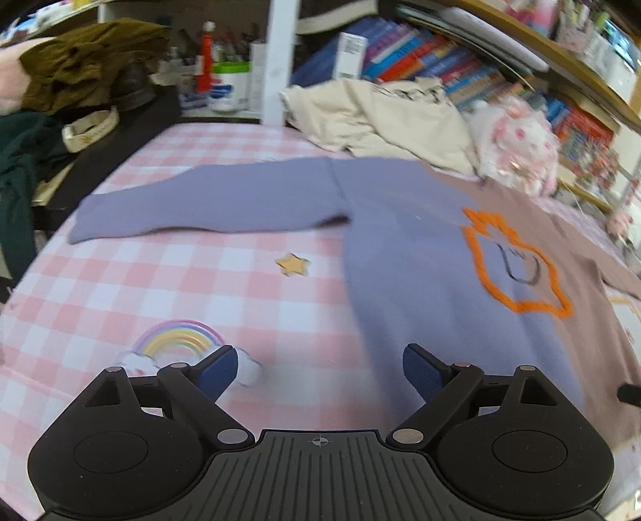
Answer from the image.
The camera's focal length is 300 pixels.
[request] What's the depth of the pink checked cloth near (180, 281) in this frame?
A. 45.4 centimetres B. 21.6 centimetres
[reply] B
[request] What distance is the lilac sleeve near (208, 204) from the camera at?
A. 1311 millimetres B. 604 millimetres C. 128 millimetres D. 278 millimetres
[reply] D
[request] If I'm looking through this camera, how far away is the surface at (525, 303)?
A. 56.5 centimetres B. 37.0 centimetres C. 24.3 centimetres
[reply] C
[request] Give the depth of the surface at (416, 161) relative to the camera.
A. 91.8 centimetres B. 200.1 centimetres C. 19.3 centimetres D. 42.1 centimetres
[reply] D
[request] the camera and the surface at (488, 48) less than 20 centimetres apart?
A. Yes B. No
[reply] B
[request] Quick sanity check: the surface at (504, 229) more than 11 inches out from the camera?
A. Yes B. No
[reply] A
